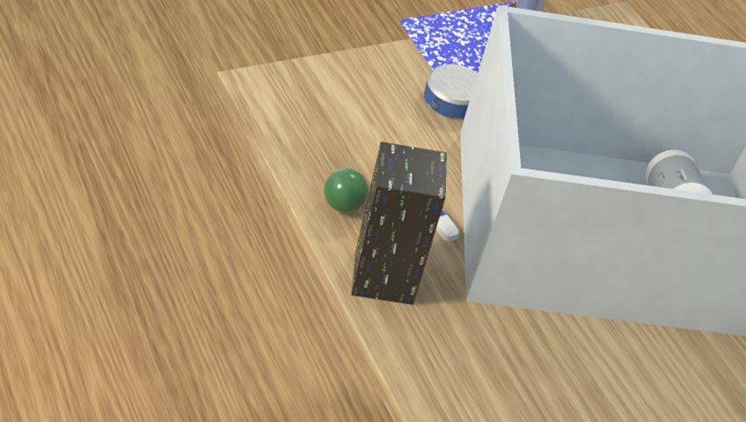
Operator: Give an estimate of the distance between the box at 398,222 and the ball at 346,190.
Robot: 0.16 m
Operator: Less than 3.1 m from the camera: is that where the ball at 346,190 is? Return a boolean.
Robot: true
Operator: How far is the plug at 447,228 from me, looking through this camera?
Robot: 1.42 m
